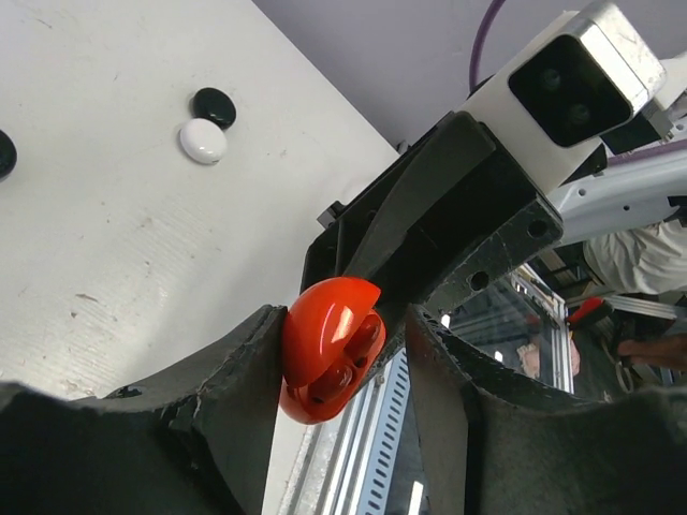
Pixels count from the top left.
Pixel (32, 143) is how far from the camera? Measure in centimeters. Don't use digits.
Thirty-four centimetres
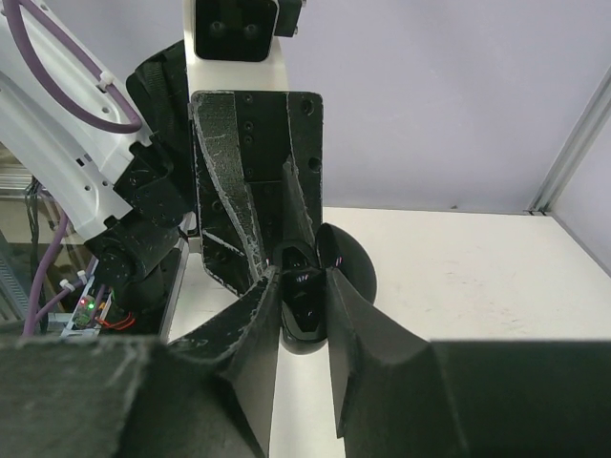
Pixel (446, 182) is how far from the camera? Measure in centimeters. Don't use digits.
Seventy-seven centimetres
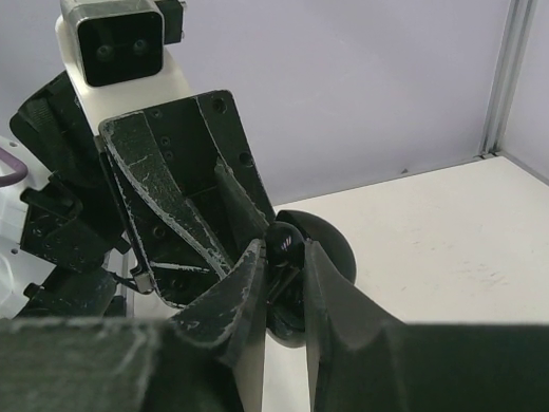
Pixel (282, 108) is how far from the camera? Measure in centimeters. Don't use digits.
Seventy centimetres
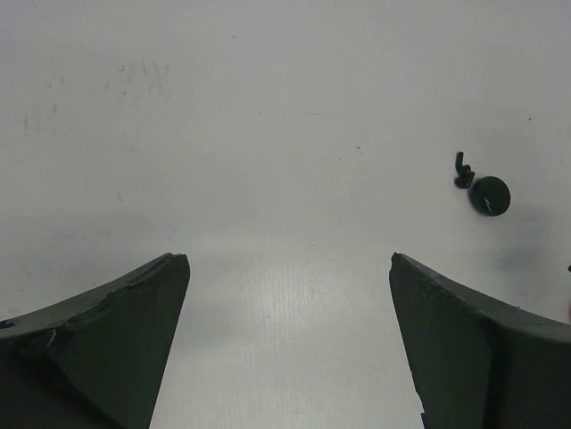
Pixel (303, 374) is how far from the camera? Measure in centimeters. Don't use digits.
Thirty-three centimetres
